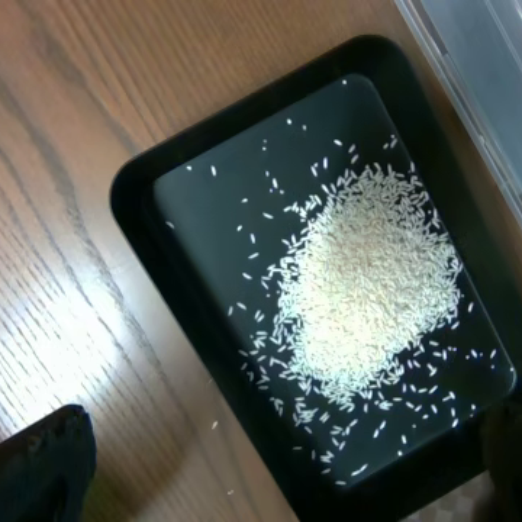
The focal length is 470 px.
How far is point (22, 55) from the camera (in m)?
0.279
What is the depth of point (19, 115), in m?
0.283
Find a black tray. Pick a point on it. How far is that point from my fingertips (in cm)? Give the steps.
Where the fingertips would meet: at (281, 428), depth ≈ 9.5 cm
Black tray: at (351, 94), depth ≈ 29.8 cm
Ahead = object depth − fingertip depth = 29.8 − 9.5 = 20.3 cm
Right of the fingertips ≈ 4.2 cm
Down from the fingertips ≈ -13.9 cm
Straight-line distance = √(ahead² + right² + down²) = √(20.3² + 4.2² + (-13.9)²) = 25.0 cm
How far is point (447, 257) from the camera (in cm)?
31.6
